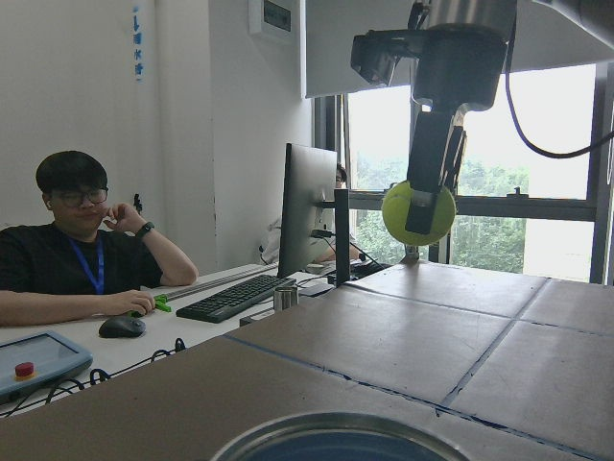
Please report the distance between the lens and the spot at pixel (133, 315).

119.6 cm

Checking: how far is the spot at pixel (381, 337) from my camera right now?

78.1 cm

If I'm looking through this camera, how far away is the spot at pixel (481, 100)?

35.8 cm

What's the camera's distance to the spot at pixel (278, 378)?

62.7 cm

what is distance between the spot at pixel (381, 337) and the spot at pixel (513, 325)

26.4 cm

